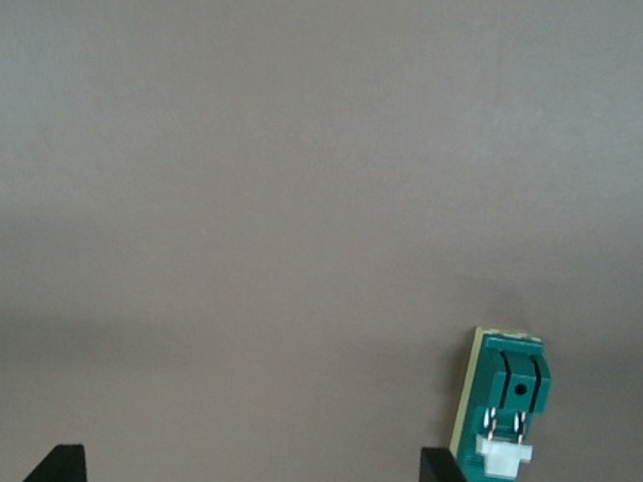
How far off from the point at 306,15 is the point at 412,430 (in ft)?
1.048

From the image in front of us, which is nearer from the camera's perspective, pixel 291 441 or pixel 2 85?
pixel 2 85

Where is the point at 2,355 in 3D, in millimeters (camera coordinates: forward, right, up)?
(413, -243, -87)

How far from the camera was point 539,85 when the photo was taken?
41.7cm

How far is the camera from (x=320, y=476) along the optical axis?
0.442 metres

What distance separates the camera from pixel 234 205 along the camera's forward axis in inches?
16.21

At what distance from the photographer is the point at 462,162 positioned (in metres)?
0.420

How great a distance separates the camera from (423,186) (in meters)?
0.420

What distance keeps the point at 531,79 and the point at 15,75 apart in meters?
0.365

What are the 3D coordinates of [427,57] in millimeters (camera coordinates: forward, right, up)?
(409, 74, 129)

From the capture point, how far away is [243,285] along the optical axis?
1.376ft

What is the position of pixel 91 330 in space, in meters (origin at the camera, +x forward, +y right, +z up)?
(0.415, -0.174, -0.068)

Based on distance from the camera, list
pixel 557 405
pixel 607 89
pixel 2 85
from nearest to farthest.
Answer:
pixel 2 85 < pixel 607 89 < pixel 557 405

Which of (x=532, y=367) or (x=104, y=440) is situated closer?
(x=532, y=367)

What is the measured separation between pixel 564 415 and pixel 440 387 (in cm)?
10.3

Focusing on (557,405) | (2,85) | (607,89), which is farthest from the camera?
(557,405)

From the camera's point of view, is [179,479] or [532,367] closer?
[532,367]

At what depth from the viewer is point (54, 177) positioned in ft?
1.312

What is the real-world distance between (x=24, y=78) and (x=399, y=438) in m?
0.387

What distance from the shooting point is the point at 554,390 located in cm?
44.7

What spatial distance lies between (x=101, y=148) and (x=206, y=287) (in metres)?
0.125

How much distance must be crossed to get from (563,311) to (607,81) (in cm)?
17.1

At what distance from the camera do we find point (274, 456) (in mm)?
438
